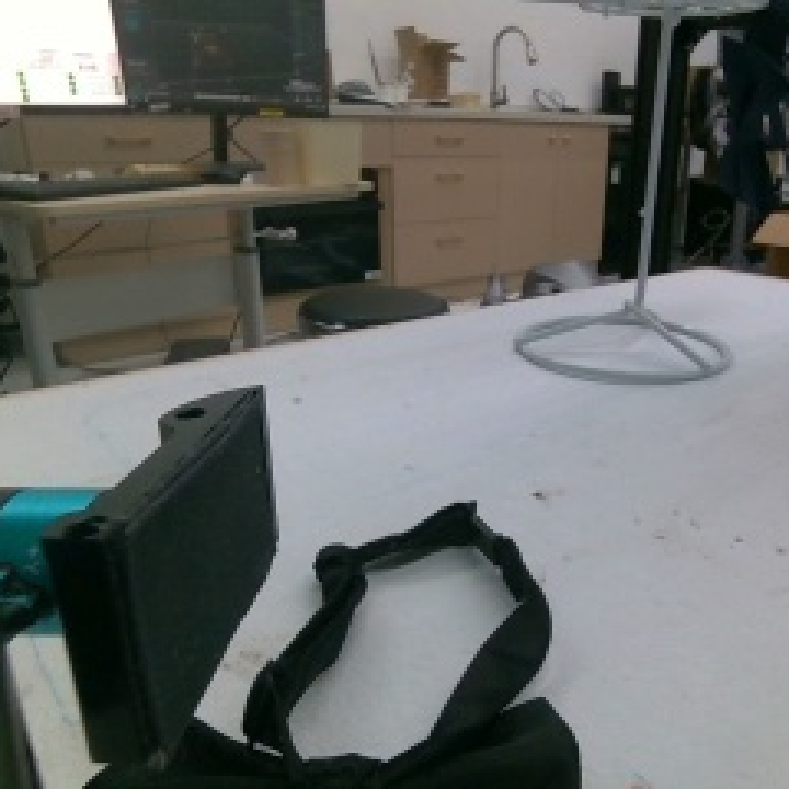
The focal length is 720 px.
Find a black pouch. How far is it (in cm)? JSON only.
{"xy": [498, 744], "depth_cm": 15.0}
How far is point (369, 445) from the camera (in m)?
0.323
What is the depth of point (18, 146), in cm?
211.3
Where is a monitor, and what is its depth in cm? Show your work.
Pixel: (221, 57)
Edges: (123, 59), (327, 59)
Size in pixels = 327 − 123 = 204 px
Physical size ≈ 49.7 cm
Distance = focal length × physical size / size in pixels = 720 × 49.7 / 204 = 175.4 cm
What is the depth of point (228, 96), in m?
1.797
